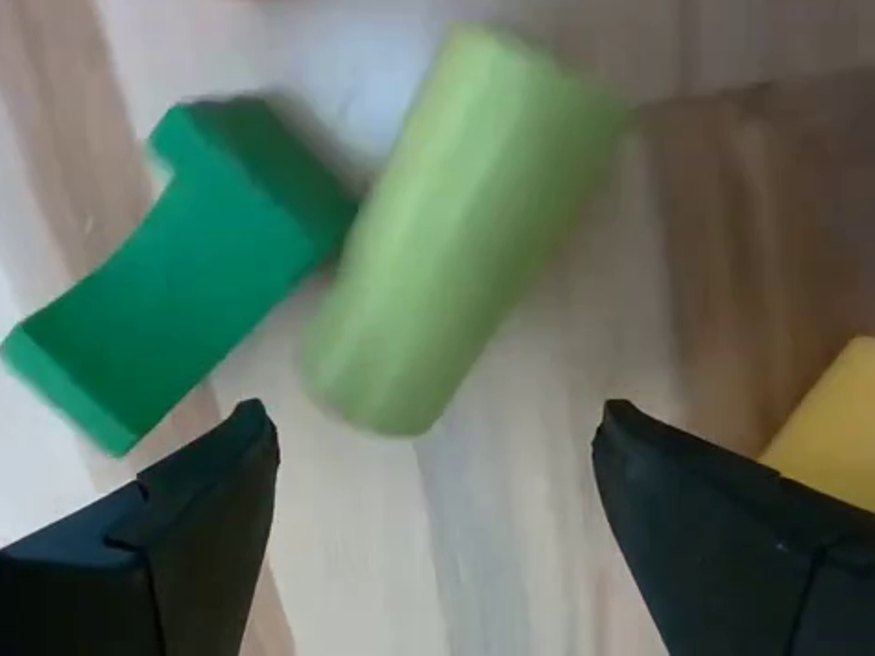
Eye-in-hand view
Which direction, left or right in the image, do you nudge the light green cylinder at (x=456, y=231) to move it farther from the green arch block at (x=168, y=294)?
right
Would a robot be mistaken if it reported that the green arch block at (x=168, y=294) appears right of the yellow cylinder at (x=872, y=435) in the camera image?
yes
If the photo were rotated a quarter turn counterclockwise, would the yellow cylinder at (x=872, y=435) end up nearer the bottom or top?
top
